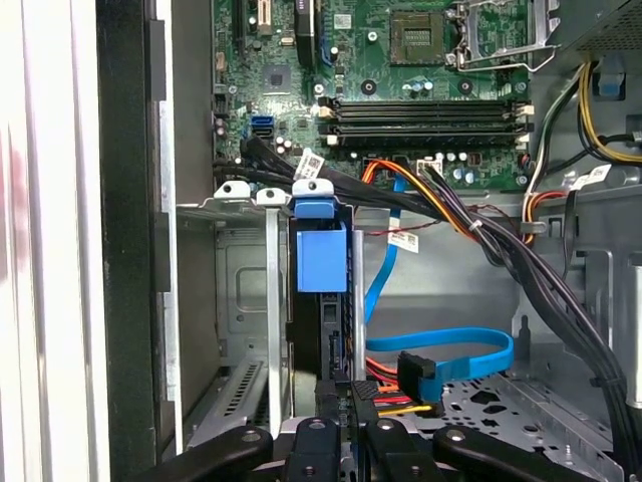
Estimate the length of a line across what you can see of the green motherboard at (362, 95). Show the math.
Real size ≈ 24.3 cm
Endpoints: (215, 95), (528, 95)
Apparent size = 528 − 215 = 313 px
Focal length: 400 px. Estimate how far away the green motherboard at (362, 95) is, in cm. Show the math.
Depth = focal length × real size / apparent size = 400 × 24.3 / 313 = 31.1 cm
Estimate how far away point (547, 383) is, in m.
0.29
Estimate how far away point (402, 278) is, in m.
0.33
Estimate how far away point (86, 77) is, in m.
0.33
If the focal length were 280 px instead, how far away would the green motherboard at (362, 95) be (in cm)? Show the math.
Depth = focal length × real size / apparent size = 280 × 24.3 / 313 = 21.7 cm
